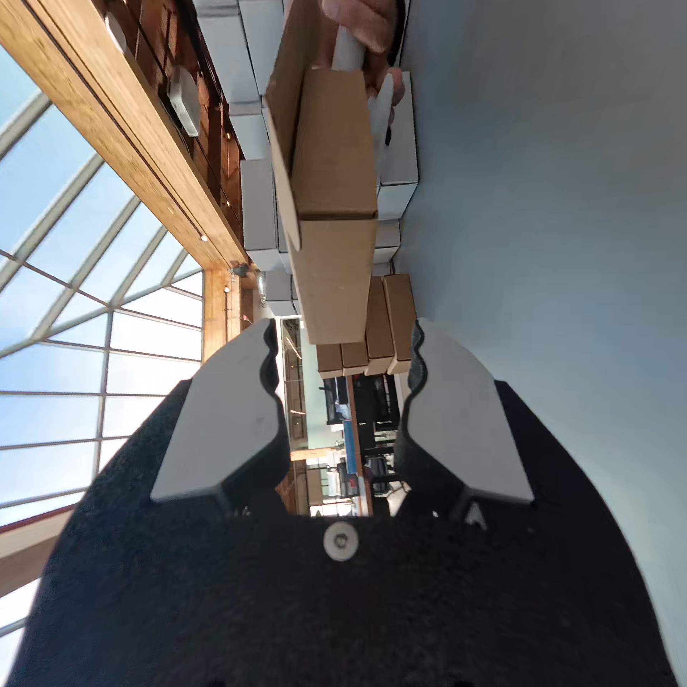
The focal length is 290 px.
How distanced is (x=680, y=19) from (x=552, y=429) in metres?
0.19

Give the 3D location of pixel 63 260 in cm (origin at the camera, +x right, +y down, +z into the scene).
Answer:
(-437.1, -129.7, 449.4)

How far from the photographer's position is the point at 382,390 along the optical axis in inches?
95.74

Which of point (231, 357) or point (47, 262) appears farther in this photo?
point (47, 262)

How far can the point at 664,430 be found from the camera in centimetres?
12.2

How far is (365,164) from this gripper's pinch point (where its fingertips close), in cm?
7.5

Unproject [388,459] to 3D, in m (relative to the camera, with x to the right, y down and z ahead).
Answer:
(0.649, 1.666, 4.135)

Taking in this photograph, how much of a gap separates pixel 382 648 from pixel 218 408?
0.201ft

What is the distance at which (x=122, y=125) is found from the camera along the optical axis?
12.823 ft

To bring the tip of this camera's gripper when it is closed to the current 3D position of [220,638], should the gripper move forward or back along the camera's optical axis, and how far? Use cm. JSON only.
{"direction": "back", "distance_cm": 10.4}

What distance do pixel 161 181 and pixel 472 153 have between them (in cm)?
609.8

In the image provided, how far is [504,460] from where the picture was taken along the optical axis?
66 mm

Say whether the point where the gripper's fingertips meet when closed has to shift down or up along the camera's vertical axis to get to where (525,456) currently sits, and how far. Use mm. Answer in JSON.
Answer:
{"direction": "down", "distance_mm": 37}

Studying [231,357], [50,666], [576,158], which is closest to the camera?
[50,666]

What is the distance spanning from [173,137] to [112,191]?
162.5 cm

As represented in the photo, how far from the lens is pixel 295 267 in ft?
0.46

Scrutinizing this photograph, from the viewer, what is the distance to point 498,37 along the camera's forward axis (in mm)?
206

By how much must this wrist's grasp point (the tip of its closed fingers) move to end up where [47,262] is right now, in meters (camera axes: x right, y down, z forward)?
(-4.422, -1.193, 4.156)

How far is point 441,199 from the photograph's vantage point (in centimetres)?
32.7

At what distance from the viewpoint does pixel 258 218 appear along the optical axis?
48.0cm

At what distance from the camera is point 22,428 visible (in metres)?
4.02

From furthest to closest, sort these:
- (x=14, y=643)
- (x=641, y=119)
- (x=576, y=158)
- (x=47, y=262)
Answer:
(x=47, y=262)
(x=14, y=643)
(x=576, y=158)
(x=641, y=119)

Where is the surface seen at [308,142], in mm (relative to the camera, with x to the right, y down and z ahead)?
(-17, -96, 137)

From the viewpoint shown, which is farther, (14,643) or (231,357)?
(14,643)

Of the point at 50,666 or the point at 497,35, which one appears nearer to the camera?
the point at 50,666

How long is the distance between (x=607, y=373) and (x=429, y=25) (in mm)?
408

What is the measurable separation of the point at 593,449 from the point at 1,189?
19.305ft
